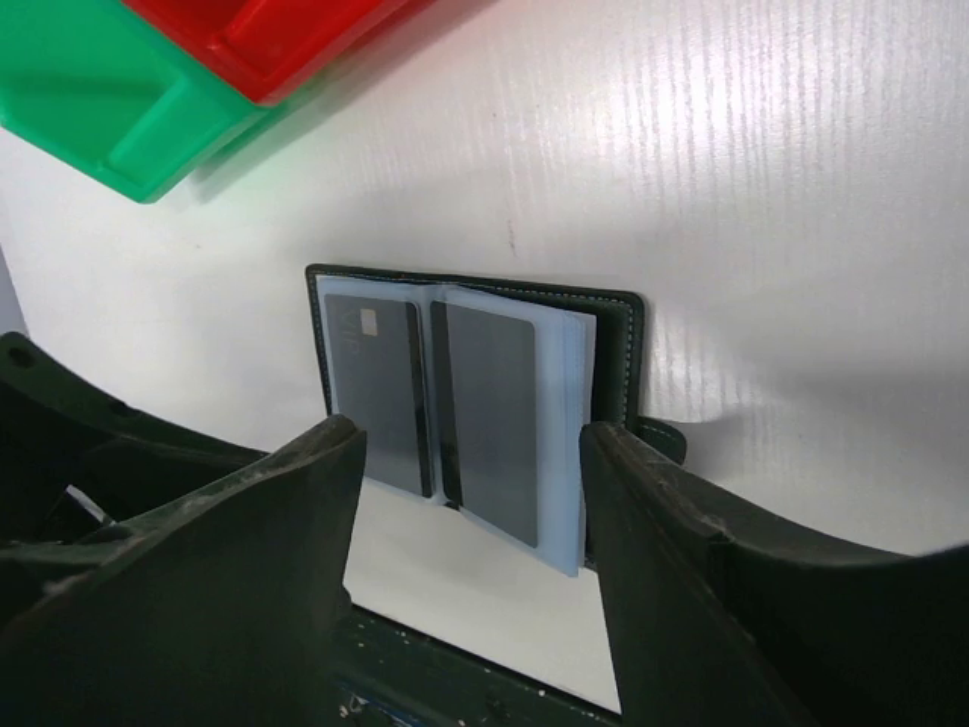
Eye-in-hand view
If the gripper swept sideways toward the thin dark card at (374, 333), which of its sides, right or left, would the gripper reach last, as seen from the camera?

left

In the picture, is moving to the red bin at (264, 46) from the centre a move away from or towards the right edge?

away from

